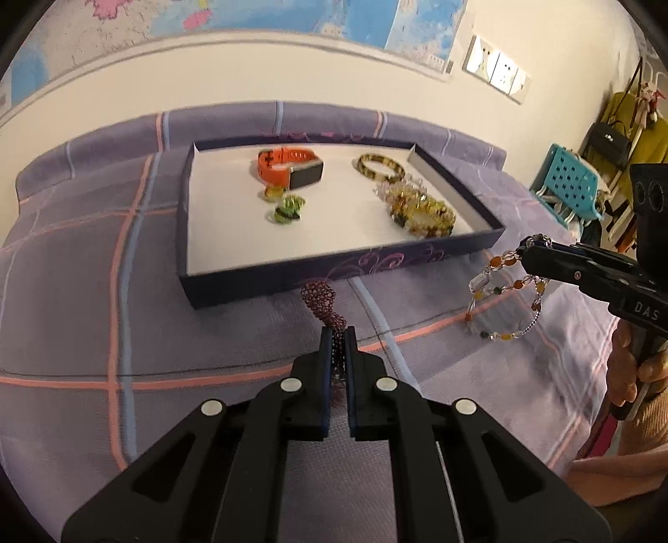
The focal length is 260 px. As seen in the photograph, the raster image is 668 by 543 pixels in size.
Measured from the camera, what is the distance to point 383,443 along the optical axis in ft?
0.370

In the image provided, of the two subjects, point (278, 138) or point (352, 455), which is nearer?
point (352, 455)

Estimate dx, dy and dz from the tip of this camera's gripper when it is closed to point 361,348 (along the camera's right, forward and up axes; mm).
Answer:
(16, 19, -12)

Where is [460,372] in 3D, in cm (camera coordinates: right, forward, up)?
(8.5, 15.0, -7.0)

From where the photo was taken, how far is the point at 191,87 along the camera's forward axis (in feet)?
0.790

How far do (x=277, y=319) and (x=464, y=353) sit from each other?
131 millimetres

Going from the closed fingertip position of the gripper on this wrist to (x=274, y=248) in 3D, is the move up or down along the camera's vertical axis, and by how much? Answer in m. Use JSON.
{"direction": "up", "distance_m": 0.050}

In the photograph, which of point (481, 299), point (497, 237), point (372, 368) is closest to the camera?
point (372, 368)

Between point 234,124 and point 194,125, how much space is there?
5.6 cm

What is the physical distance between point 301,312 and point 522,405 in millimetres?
181

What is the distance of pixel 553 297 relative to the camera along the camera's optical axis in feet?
0.739

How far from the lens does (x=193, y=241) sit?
0.170 meters

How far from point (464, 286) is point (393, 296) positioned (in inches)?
2.92

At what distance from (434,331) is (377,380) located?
0.350 feet

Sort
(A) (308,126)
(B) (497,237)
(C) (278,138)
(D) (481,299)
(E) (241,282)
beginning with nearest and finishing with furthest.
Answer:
1. (E) (241,282)
2. (D) (481,299)
3. (B) (497,237)
4. (C) (278,138)
5. (A) (308,126)

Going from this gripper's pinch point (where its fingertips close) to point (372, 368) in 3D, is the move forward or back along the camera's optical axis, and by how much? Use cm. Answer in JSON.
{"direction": "back", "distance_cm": 4.2}

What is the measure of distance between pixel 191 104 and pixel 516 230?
49.3 centimetres

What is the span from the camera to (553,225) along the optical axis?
0.372 metres

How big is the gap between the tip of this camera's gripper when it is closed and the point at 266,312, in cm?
4.7

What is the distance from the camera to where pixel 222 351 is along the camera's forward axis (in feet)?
0.421

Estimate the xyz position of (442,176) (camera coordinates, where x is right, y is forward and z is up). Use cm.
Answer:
(14.0, 30.1, 12.3)

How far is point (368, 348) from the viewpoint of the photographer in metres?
0.150

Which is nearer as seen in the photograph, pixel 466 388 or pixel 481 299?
pixel 466 388

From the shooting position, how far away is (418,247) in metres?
0.183

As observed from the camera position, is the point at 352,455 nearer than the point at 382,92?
Yes

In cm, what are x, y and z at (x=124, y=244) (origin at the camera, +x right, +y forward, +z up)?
(-16.5, 14.9, 2.0)

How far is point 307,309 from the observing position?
0.159m
